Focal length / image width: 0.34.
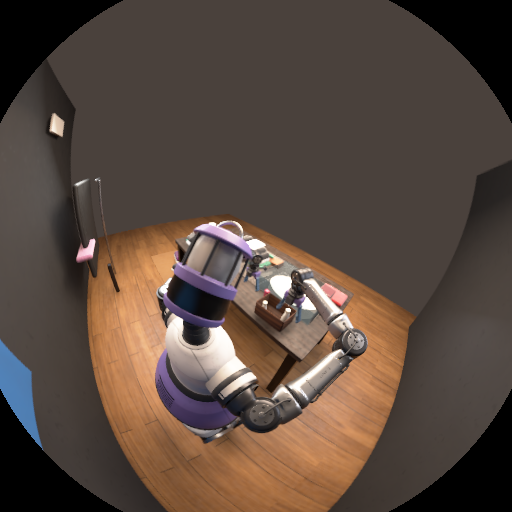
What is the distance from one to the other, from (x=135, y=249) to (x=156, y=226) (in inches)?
49.94

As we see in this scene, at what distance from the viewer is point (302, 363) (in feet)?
4.854

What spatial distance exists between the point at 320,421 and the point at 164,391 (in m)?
1.373

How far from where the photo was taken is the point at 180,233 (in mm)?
3722

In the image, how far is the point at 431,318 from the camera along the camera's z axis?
1.304 m

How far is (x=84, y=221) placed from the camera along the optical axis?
104.2 cm

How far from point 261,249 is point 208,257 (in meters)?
1.224

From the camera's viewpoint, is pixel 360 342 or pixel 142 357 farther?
pixel 142 357

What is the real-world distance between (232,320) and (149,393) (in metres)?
1.210

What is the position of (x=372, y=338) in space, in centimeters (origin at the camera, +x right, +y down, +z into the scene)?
(155.9, 110.4, 177.8)

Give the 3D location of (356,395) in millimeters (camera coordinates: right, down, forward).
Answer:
(989, 1373, 1113)

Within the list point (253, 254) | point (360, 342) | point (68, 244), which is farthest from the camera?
point (68, 244)

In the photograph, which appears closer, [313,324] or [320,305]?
[320,305]

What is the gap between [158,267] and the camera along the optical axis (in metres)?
2.474

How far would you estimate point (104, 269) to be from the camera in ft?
6.966

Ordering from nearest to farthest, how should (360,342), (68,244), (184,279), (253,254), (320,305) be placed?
(184,279)
(360,342)
(320,305)
(253,254)
(68,244)

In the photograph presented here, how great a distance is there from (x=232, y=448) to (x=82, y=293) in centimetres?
235.7

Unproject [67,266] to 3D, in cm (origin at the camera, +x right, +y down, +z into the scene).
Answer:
(-207.0, 11.5, 109.1)

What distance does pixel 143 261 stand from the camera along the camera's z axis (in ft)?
8.362

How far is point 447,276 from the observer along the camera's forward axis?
4.261 feet

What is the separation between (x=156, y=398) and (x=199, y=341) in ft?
4.255

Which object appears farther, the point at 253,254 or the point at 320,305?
the point at 253,254

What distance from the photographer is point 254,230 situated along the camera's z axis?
4.516 m
